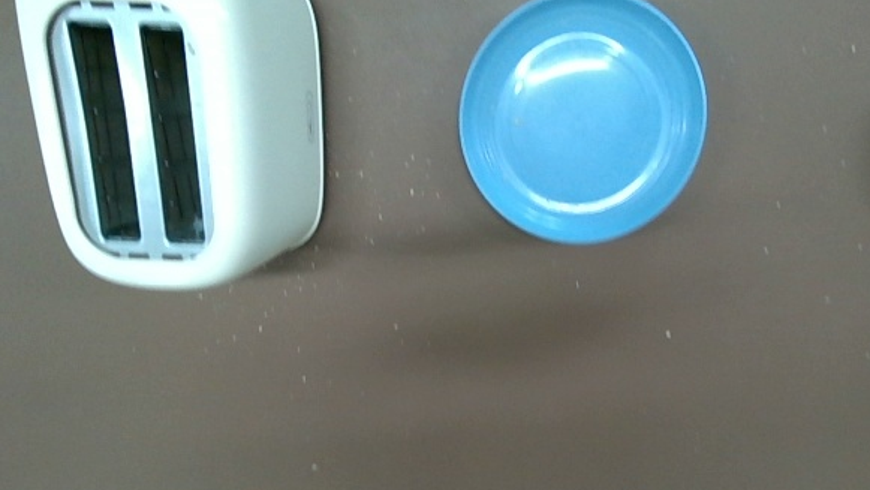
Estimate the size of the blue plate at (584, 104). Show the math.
Physical size ≈ 19.6 cm
Edges: (493, 206), (673, 25)
Size in the image = √((673 − 493)² + (206 − 25)²) = 255 px
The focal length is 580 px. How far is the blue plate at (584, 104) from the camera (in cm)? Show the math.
Distance = focal length × physical size ÷ size in the image = 580 × 19.6 ÷ 255 = 44.6 cm
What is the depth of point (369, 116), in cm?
49.3
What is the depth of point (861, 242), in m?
0.514
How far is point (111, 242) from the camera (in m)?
0.367
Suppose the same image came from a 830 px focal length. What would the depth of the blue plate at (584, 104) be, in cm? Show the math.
Distance = focal length × physical size ÷ size in the image = 830 × 19.6 ÷ 255 = 63.8 cm
